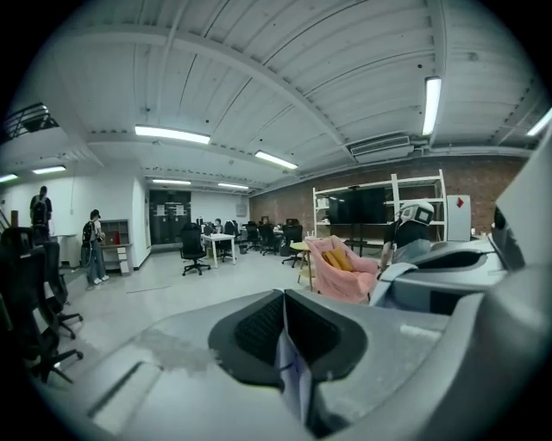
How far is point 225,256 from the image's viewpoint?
11.889ft

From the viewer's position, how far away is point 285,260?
3272 mm

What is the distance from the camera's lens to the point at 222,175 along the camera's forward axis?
4.105 metres

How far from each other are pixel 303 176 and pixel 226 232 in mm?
3111

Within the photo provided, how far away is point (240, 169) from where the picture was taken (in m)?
3.788

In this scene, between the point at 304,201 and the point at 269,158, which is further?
the point at 304,201

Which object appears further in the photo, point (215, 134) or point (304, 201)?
point (304, 201)

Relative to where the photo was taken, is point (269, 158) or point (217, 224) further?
point (217, 224)

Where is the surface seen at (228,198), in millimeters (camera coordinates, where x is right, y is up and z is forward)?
(-2207, 1069, 5326)

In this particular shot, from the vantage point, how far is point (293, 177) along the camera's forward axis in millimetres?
4453

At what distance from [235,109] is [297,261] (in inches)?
136.27

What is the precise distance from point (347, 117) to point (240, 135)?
198.4cm

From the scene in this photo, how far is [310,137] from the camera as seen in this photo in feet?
7.707

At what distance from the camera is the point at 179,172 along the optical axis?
3.307 metres

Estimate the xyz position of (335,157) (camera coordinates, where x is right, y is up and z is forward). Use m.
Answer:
(1.451, 1.731, 3.027)

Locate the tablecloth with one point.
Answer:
(291, 366)

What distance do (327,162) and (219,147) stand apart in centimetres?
281.4

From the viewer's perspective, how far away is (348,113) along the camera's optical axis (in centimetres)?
158.4
